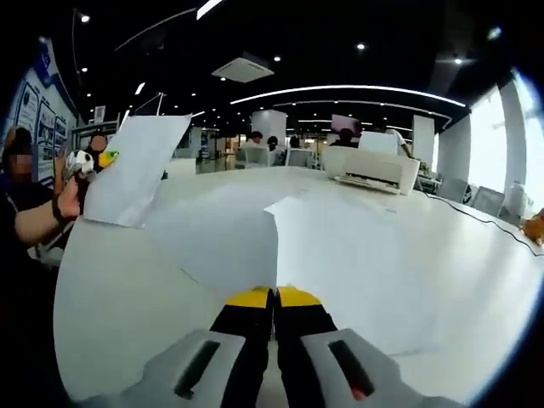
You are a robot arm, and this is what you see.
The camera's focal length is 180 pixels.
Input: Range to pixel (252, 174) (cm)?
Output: 75.2 centimetres
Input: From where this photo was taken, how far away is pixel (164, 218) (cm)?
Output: 25.9 centimetres
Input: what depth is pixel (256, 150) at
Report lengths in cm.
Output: 290.6 centimetres
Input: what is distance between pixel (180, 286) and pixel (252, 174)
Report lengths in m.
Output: 0.658 metres
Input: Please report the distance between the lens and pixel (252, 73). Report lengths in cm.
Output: 279.0 centimetres
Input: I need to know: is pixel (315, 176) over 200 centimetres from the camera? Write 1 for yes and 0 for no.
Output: 0
